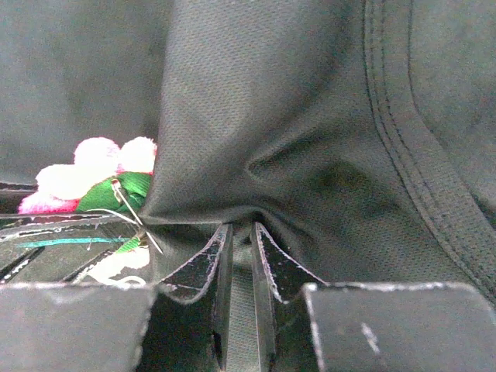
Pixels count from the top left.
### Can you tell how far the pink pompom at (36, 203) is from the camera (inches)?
4.4 inches

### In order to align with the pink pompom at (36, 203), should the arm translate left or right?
Left

